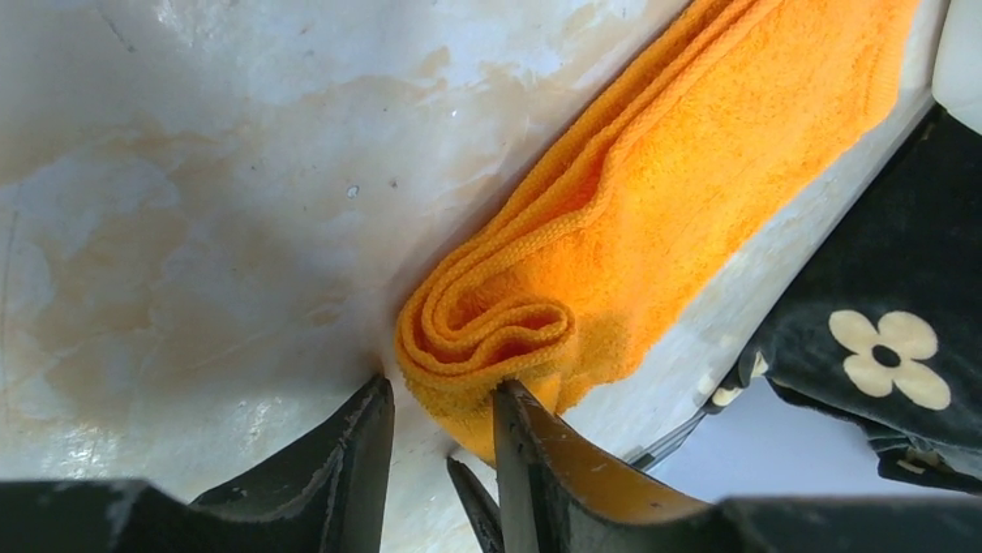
**Question:** In the left-right direction, how far is the orange towel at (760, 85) from the fingers in m? Digits only. Count right as positive.
**Answer:** +0.092

**Question:** Need depth of the orange towel from the camera. (Unit: m) Digits only.
**Answer:** 0.159

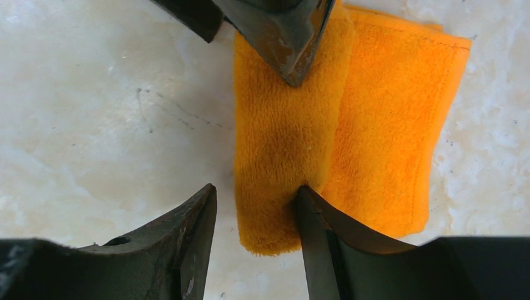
**Question:** In the left-right direction, how far is the orange towel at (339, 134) from the fingers in m? Digits only. Use signs: + is right.
**Answer:** +0.046

**Question:** Need depth of the orange towel from the camera. (Unit: m) Digits only.
**Answer:** 0.152

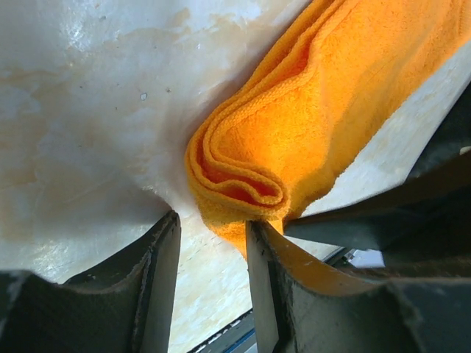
**Question:** In the left-right direction, how far is the orange towel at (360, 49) from the fingers in m? Digits only. Positive means right.
**Answer:** +0.074

**Question:** Need depth of the orange towel from the camera. (Unit: m) Digits only.
**Answer:** 0.155

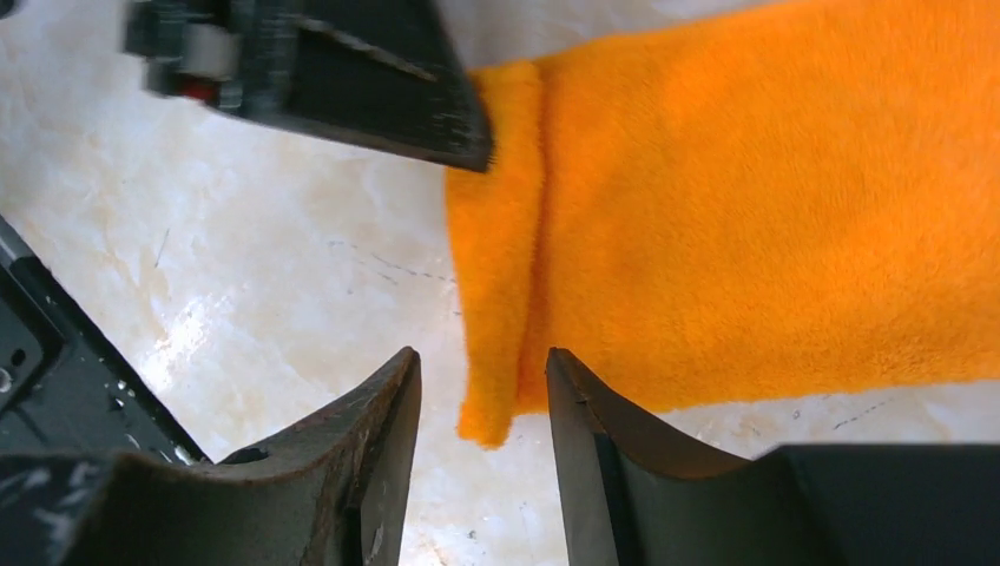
**Question:** In the left-right direction, how far is the orange towel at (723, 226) from the fingers in m? Digits only. Count right as positive.
**Answer:** +0.077

**Question:** Need depth of the orange towel from the camera. (Unit: m) Digits only.
**Answer:** 0.165

